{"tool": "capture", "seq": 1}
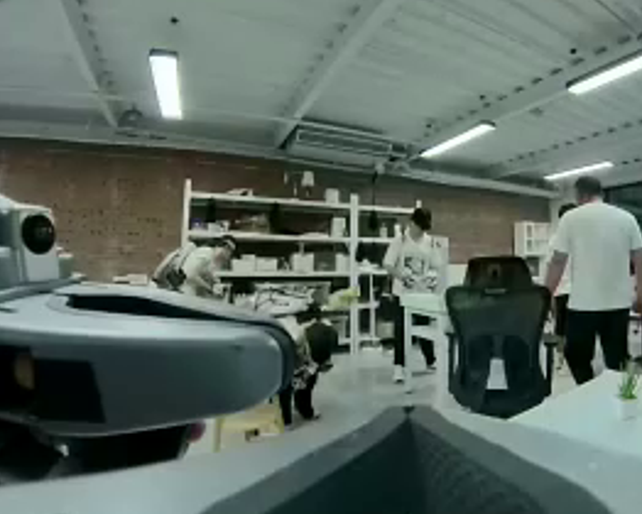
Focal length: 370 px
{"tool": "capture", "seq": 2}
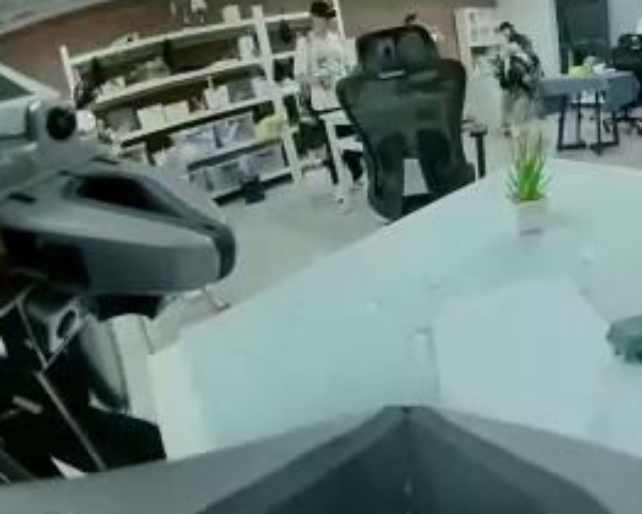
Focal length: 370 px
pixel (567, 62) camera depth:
453 cm.
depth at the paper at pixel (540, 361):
26 cm.
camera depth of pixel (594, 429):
19 cm.
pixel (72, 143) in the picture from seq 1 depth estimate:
463 cm.
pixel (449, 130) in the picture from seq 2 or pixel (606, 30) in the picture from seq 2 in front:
Pixel (449, 130) in the picture from seq 2.
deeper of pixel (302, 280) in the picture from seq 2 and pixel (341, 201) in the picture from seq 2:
Pixel (341, 201) in the picture from seq 2.
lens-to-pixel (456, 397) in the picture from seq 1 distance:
187 cm.
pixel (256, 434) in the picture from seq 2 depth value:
29 cm.
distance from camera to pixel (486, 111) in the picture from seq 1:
377 cm.
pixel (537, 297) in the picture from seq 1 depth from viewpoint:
157 cm.
